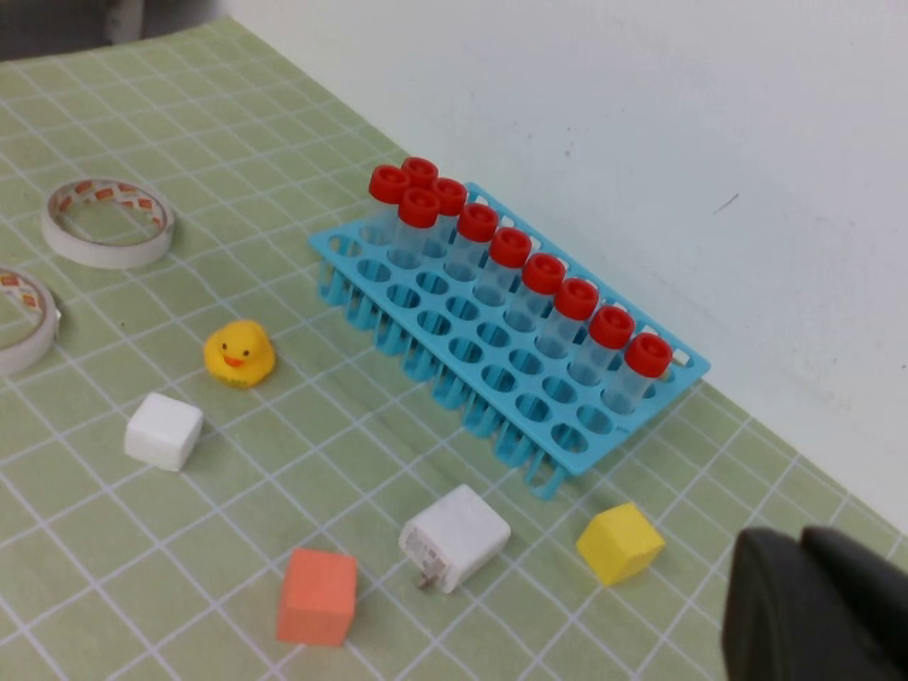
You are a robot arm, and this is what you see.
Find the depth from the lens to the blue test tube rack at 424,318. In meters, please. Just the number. 0.642
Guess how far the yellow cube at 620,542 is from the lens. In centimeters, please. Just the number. 54.3
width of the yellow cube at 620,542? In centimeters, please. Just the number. 4.7
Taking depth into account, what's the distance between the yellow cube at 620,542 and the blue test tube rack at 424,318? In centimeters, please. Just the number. 21.7
